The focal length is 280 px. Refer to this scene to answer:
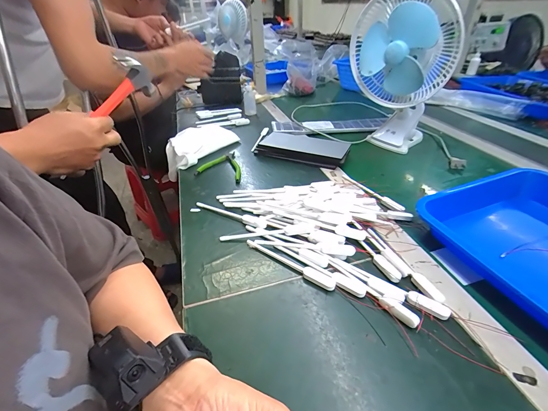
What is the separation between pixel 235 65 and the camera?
0.938 metres

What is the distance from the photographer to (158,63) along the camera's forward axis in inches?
26.01

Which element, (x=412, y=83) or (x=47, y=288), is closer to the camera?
(x=47, y=288)

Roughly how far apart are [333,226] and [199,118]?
2.099 ft

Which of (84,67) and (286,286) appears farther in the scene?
(84,67)

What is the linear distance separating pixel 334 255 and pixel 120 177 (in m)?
1.726

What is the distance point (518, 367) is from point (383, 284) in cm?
14.2

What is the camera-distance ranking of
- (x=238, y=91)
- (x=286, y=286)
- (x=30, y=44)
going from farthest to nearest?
(x=238, y=91) > (x=30, y=44) > (x=286, y=286)

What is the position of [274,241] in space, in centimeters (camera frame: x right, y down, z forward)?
(0.1, 5.4, 41.6)

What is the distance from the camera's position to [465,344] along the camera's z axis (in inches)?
11.47

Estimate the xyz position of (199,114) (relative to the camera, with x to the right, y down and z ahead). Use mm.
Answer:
(-241, -296, 893)

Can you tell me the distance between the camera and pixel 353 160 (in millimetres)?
652

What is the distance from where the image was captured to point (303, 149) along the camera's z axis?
1.990 feet

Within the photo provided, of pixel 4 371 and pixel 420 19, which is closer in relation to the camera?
pixel 4 371

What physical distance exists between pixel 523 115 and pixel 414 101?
1.464 ft

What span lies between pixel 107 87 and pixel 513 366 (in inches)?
28.31

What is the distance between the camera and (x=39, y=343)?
18.4 cm

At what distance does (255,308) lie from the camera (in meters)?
0.339

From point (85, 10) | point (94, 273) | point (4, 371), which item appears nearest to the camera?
point (4, 371)

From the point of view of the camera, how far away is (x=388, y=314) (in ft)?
1.046

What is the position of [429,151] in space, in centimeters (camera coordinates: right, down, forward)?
(37.2, -12.9, 65.7)

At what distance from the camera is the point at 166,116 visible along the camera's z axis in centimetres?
134.0

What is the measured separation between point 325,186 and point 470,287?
0.259 m
